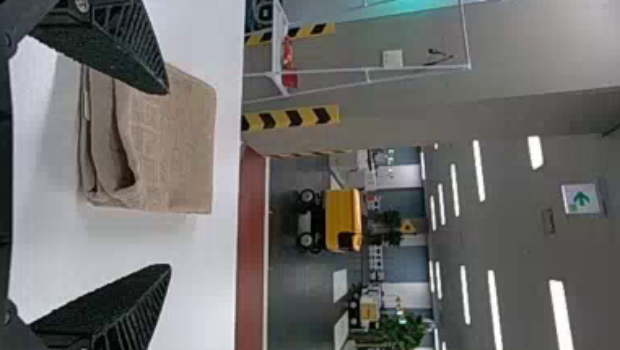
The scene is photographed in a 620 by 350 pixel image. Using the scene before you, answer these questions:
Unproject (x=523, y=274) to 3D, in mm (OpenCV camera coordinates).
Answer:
(2724, 1269, 4486)

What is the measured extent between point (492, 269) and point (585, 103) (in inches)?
173.40

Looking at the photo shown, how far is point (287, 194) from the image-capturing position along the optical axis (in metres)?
3.962

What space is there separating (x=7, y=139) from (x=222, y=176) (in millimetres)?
522

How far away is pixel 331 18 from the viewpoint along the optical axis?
2.484 meters

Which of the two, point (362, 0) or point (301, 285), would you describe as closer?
point (362, 0)

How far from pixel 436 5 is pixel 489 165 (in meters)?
4.082

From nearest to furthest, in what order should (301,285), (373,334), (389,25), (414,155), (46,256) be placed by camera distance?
(46,256) < (389,25) < (301,285) < (373,334) < (414,155)

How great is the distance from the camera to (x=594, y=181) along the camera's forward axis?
281.8cm

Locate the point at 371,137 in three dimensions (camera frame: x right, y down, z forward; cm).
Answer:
(47.5, -28.7, 272.2)

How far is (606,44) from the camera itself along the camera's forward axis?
2.032 meters

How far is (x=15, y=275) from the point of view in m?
0.267

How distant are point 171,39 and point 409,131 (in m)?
2.279

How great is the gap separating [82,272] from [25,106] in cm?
15.4

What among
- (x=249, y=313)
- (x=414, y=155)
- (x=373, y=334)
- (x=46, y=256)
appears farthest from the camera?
(x=414, y=155)

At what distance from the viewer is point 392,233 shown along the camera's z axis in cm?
1310.6

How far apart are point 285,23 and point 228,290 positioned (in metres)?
2.101

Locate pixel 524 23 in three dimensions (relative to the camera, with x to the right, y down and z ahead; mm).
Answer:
(1326, -934, 2175)

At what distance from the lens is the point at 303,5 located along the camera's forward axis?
8.325 feet

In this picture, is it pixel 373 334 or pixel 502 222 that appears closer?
pixel 502 222

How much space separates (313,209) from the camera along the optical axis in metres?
4.500

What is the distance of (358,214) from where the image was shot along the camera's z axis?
14.025ft

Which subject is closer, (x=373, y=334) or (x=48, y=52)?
(x=48, y=52)
